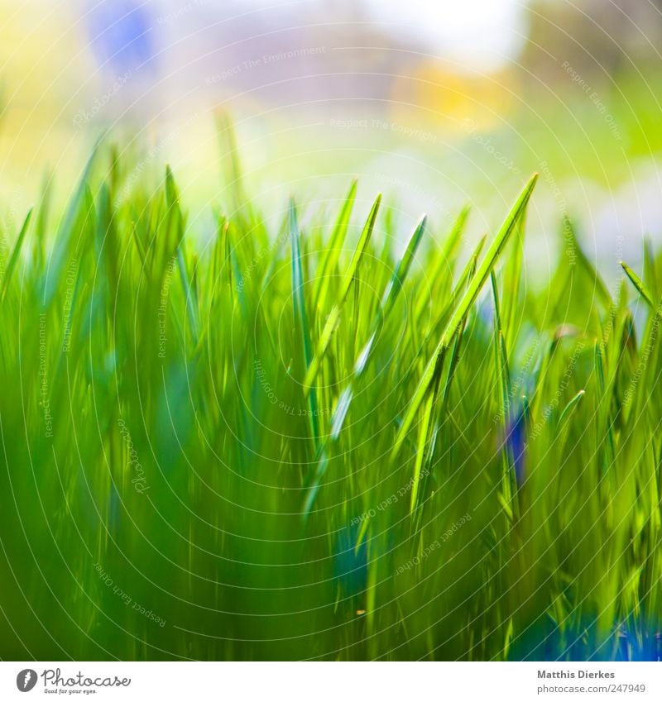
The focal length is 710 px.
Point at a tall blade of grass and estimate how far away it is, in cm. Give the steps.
Pixel: (365, 357)
Edge pixels: (303, 513), (422, 218)
Span in the image = √((422 - 303)² + (513 - 218)²) = 318 px
Real span ≈ 7.6 cm
Depth = focal length × real span / span in the image = 710 × 7.6 / 318 = 17.0 cm
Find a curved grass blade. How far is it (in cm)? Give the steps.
Pixel: (462, 309)
Edge pixels: (390, 458), (534, 175)
Span in the image = √((534 - 390)² + (458 - 175)²) = 318 px
Real span ≈ 7.4 cm
Depth = focal length × real span / span in the image = 710 × 7.4 / 318 = 16.5 cm
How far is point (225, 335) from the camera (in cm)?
16.9
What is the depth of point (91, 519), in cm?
16.9
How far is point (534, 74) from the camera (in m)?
0.180
